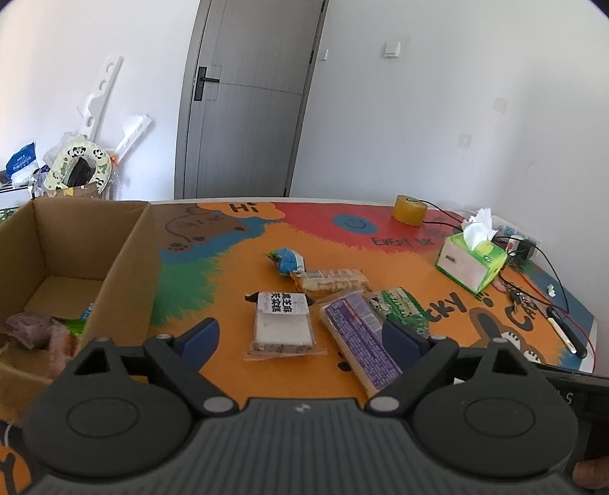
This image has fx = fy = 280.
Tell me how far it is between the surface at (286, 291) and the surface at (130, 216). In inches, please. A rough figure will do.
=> 8 in
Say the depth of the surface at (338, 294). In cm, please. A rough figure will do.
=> 30 cm
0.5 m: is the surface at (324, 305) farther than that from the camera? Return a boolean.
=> false
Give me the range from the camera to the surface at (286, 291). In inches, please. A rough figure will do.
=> 13 in
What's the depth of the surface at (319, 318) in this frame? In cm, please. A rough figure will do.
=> 30 cm
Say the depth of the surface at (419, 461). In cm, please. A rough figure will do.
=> 4 cm
